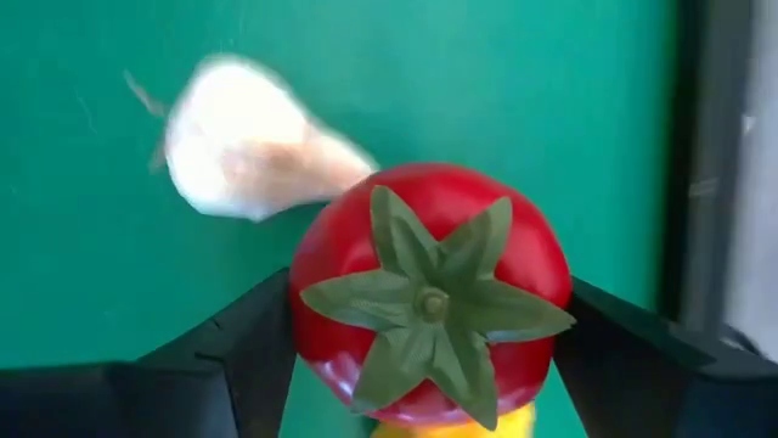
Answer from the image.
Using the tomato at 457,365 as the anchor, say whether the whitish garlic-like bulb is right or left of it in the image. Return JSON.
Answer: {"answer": "left"}
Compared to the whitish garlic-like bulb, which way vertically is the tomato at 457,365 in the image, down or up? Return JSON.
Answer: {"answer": "down"}
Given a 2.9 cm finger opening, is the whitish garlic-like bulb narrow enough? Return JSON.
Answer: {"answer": false}
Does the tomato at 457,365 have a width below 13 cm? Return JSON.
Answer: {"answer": true}
